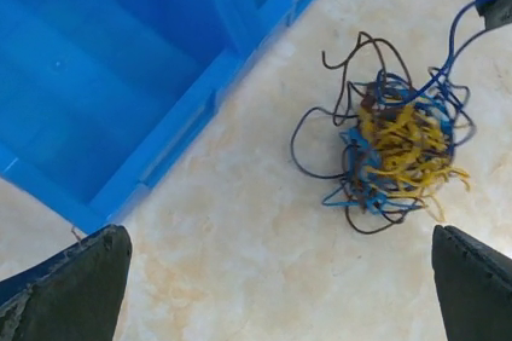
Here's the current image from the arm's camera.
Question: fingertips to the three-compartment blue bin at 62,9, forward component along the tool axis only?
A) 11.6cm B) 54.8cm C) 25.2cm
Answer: C

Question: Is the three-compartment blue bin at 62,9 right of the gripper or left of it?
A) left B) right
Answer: A

